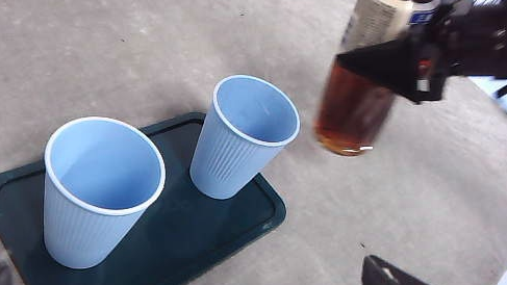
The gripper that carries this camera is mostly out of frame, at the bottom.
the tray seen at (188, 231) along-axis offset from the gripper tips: 29 cm
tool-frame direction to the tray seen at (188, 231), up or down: down
